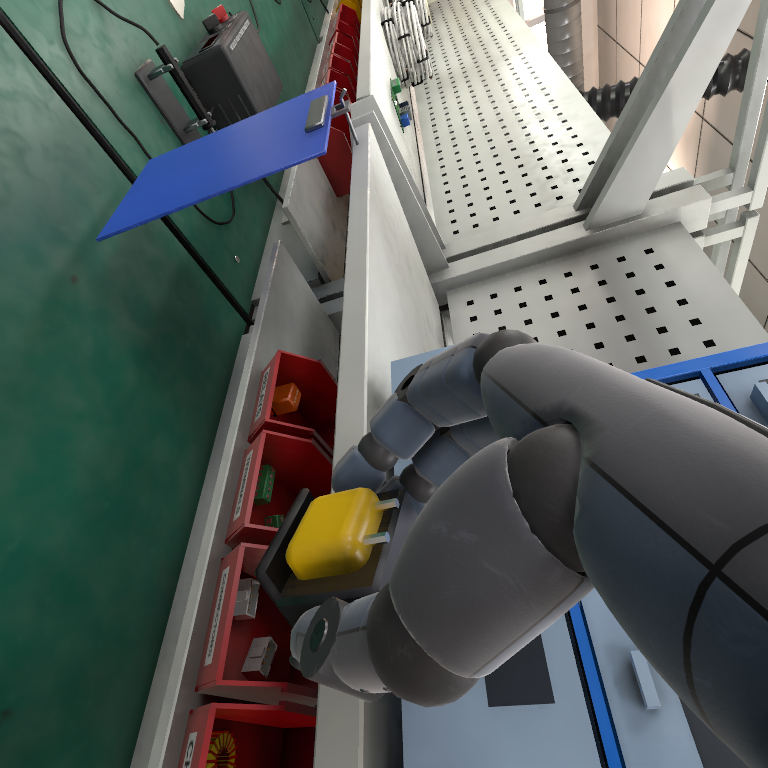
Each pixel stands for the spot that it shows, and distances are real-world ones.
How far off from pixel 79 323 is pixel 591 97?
1461mm

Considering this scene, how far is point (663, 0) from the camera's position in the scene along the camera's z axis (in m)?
3.366

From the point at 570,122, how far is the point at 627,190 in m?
0.405

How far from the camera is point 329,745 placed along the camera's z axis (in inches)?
7.48

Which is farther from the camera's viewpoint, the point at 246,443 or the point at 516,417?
the point at 246,443

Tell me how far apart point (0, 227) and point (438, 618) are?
597mm

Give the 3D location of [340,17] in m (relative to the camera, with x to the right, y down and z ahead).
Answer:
(-0.142, -1.200, 1.520)

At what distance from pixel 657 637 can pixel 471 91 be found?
58.94 inches

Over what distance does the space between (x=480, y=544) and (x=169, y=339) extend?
0.689 meters

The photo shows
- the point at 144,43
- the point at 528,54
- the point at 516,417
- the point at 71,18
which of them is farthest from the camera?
the point at 528,54

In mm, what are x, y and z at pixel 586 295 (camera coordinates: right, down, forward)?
(293, -128, 672)

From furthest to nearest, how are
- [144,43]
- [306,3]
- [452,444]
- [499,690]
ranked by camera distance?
[306,3] > [144,43] > [499,690] > [452,444]

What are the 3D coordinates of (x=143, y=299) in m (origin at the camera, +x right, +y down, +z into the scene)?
(-0.332, -0.117, 0.641)

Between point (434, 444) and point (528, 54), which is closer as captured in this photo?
point (434, 444)

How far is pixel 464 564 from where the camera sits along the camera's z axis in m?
0.072

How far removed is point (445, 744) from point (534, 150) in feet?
3.491

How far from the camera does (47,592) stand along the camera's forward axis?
16.97 inches

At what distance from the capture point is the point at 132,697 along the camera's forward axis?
1.592ft

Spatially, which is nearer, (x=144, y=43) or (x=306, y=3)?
(x=144, y=43)

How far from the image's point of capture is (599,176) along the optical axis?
0.709 m

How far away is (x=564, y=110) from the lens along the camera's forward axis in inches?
39.67

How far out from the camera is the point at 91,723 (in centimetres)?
44.0

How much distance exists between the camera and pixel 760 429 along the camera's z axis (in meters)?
0.061
